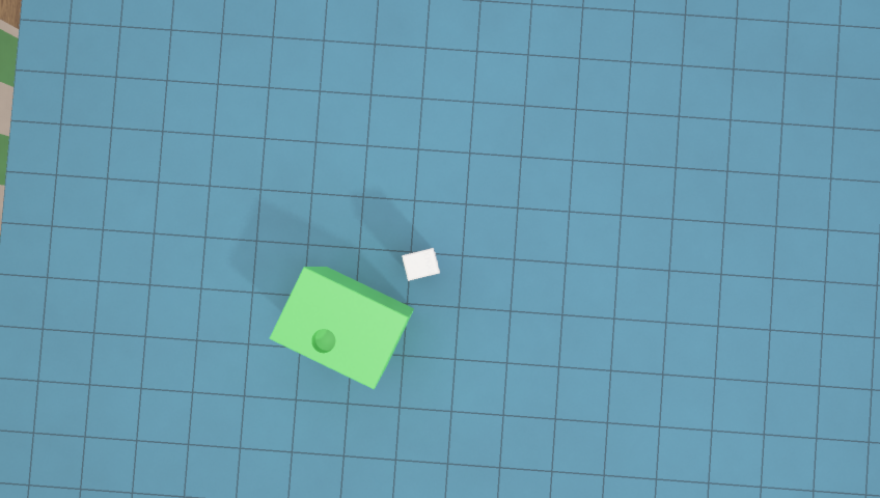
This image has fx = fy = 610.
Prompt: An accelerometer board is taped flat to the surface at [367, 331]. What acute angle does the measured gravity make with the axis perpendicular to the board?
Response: 0°

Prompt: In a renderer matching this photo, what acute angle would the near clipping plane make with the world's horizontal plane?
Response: 2°

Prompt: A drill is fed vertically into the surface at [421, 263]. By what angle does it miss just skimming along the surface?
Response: 90°

